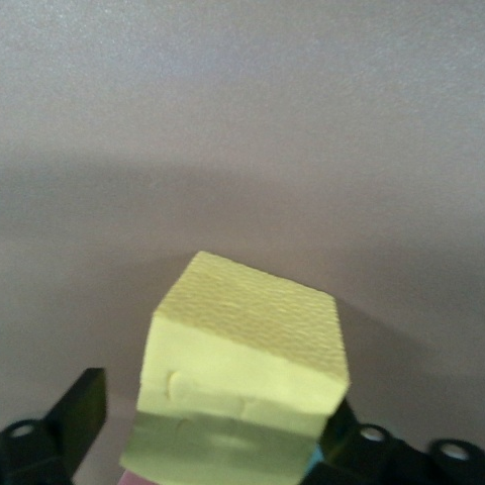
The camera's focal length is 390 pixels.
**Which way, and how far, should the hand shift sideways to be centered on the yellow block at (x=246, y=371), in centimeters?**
Right by 1.4 centimeters

